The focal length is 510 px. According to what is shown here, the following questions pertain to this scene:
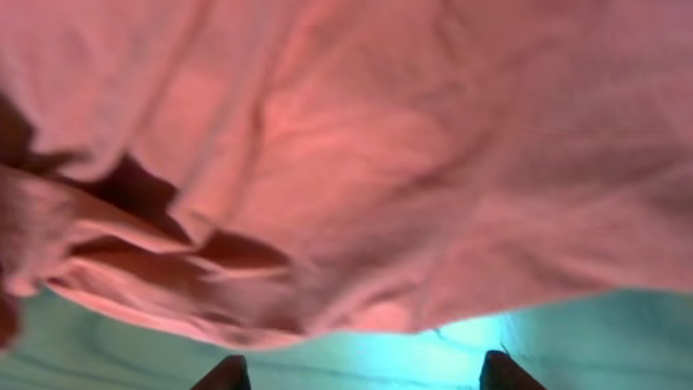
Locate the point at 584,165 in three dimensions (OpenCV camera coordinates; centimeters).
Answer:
(9.7, -1.2, 20.4)

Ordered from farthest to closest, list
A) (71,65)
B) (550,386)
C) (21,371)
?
1. (21,371)
2. (71,65)
3. (550,386)

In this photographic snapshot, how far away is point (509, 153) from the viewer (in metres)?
0.21

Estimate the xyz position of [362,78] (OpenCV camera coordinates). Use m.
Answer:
(0.007, -0.049, 0.216)

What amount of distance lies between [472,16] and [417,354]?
168 millimetres

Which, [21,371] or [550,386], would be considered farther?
[21,371]

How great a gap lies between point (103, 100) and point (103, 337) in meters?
0.17

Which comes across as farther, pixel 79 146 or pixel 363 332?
pixel 79 146

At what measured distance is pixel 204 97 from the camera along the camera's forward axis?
0.25 meters

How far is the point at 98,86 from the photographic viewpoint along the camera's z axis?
27.1 centimetres

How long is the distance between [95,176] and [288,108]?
0.12 metres

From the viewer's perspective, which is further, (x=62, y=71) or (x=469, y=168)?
(x=62, y=71)

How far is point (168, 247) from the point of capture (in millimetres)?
267

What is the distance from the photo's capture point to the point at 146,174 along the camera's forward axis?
0.27 m

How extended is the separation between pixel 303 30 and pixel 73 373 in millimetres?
304

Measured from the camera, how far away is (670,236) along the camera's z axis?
0.20m

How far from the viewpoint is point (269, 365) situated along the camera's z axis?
30.1 cm

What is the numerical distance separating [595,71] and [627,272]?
0.09 meters

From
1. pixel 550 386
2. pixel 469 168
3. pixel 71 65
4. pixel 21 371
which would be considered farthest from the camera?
pixel 21 371

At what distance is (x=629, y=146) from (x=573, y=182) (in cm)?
2.5

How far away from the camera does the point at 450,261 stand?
0.24 meters

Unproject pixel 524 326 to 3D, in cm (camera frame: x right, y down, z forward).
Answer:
(8.6, 6.3, 24.1)

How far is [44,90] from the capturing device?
29.0cm
